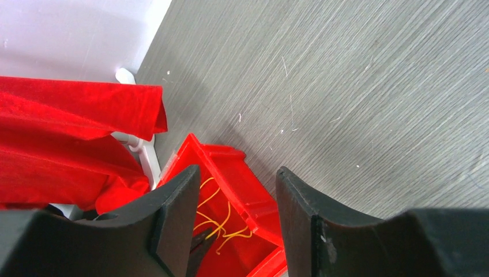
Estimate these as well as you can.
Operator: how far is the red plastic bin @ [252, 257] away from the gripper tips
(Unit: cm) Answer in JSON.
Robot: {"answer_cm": 21.3}
